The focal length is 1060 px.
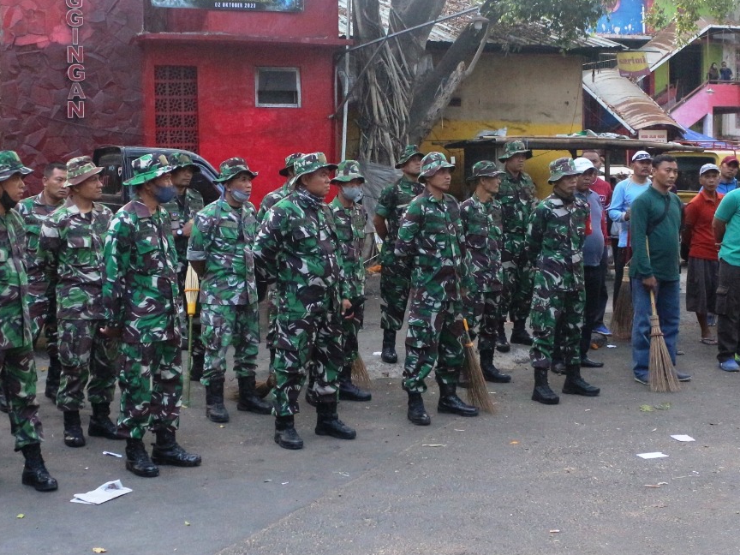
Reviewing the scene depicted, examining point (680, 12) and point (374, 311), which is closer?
point (374, 311)

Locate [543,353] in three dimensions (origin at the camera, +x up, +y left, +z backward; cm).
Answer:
(-57, -131, -814)

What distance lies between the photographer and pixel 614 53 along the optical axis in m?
21.1

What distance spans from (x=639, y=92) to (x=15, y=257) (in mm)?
25168

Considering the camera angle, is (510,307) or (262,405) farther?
(510,307)

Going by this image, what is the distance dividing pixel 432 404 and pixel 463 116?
12562mm

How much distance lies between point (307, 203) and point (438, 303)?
3.72ft

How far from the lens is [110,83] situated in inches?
580

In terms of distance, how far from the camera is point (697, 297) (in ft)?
34.7

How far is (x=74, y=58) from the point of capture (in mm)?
14453

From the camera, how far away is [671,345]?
29.5ft

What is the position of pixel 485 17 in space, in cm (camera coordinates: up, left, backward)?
(408, -181, -1651)

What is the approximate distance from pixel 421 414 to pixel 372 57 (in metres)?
9.57

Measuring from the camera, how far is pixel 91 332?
6820mm

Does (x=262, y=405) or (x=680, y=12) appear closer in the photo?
(x=262, y=405)

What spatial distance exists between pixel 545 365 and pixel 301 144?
29.2 ft

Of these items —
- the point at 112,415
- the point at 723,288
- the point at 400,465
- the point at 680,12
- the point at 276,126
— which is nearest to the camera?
the point at 400,465

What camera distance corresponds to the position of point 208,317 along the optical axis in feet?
25.7

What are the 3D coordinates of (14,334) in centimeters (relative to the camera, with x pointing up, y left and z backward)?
(-30, 190, -560)

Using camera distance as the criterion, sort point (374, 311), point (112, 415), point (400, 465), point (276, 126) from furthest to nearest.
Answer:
point (276, 126)
point (374, 311)
point (112, 415)
point (400, 465)

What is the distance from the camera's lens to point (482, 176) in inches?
322

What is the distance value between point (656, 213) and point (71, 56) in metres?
9.04

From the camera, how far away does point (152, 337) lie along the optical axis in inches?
239
